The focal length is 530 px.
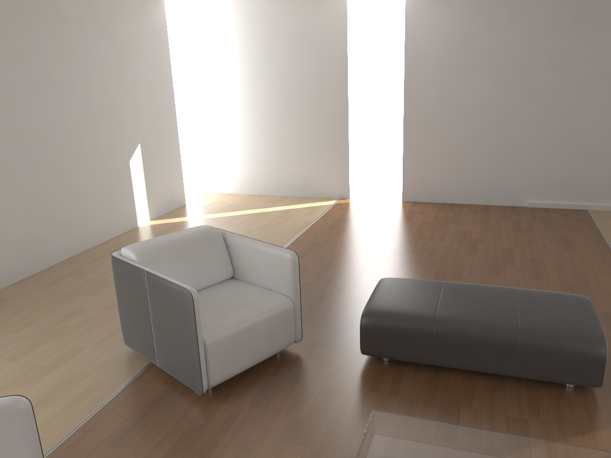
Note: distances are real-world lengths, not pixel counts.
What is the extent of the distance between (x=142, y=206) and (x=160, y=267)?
331 centimetres

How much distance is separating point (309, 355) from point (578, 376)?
4.85ft

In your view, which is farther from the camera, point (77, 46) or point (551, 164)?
point (551, 164)

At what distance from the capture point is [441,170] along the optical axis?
21.7 feet

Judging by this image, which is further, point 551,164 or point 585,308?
point 551,164

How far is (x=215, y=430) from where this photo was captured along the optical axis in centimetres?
262

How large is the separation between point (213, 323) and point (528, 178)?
4.78 meters

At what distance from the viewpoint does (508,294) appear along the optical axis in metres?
3.19

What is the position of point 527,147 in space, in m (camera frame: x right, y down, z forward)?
(2.61, -0.96, 6.20)

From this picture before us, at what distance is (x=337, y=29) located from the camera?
21.4 feet

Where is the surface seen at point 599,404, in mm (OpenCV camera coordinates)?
(1499, 894, 2700)

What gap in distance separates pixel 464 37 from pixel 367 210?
229 cm

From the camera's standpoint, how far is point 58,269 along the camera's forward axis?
4.89 meters

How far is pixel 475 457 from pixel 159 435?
150 cm

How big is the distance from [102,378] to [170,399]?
0.51 meters

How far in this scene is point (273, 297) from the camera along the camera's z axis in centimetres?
318

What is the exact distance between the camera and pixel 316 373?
3067 millimetres

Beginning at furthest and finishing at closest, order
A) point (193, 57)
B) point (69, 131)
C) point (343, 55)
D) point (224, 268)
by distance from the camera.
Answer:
point (193, 57)
point (343, 55)
point (69, 131)
point (224, 268)

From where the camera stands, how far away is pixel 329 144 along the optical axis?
6.98m

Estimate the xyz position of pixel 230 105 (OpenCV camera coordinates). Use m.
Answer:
(-1.03, -1.71, 7.29)

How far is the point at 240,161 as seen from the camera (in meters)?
7.49

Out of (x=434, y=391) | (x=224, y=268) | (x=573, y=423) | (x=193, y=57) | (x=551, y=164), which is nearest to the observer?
(x=573, y=423)

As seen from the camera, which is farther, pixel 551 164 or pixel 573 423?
pixel 551 164
